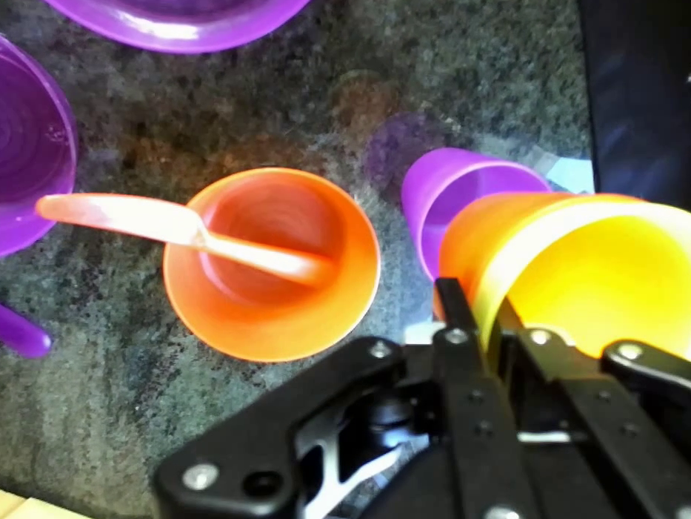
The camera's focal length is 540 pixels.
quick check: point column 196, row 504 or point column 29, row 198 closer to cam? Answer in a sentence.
Between point column 29, row 198 and point column 196, row 504, the nearer to the camera turns out to be point column 196, row 504.
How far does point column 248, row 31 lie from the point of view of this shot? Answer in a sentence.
By my estimate, point column 248, row 31 is 28.3 cm from the camera.
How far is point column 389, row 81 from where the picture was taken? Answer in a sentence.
The distance from the camera to point column 389, row 81 comes out to 32.1 cm.
